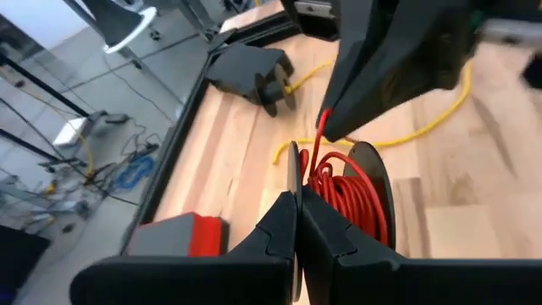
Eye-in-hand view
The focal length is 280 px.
Operator: The spot at (88, 109) and the spot at (476, 30): which one is nearer to the camera?
Robot: the spot at (476, 30)
Operator: what depth is the spot at (150, 135) at
Use meters. No need to be exact.
Robot: 2.1 meters
Operator: What's the z-distance of the spot at (163, 70) from the camera? Use meters. No need to be exact.
Robot: 2.7 meters
Operator: Does the spot at (29, 113) lie beyond 7.3 meters of the camera? (yes/no)
Robot: no
Operator: Is the spot at (399, 69) out past 0.3 meters from the camera? (yes/no)
Robot: no
Operator: How much distance lies between the spot at (399, 69) and the spot at (150, 135), point to point? Use meters. No need to be exact.
Robot: 2.2 meters
Operator: Distance from the spot at (29, 113) to the spot at (476, 30)? Use meters. No need to be exact.
Robot: 4.2 meters
Operator: How far do you reckon the spot at (421, 191) is from the spot at (163, 70)? Use meters. No need to be exact.
Robot: 2.9 meters
